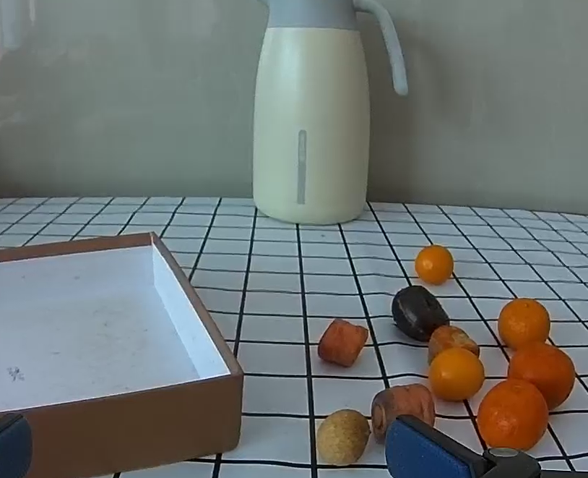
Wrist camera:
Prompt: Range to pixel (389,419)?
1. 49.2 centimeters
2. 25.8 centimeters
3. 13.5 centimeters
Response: 2

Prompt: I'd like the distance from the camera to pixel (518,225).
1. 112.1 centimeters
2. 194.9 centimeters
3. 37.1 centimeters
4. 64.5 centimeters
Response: 4

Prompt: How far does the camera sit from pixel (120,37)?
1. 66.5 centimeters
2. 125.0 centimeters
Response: 1

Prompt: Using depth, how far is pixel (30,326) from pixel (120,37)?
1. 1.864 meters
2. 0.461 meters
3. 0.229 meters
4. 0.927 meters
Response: 2

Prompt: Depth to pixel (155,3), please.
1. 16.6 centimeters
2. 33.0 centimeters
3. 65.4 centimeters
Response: 3

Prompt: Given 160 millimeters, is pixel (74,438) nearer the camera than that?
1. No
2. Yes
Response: 1

